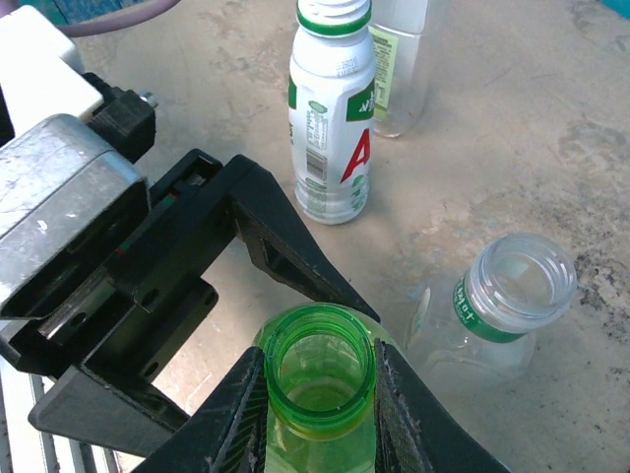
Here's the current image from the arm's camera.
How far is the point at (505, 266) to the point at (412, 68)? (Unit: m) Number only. 0.225
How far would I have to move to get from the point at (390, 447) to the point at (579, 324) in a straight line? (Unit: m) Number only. 0.300
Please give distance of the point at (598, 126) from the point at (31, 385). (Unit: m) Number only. 0.579
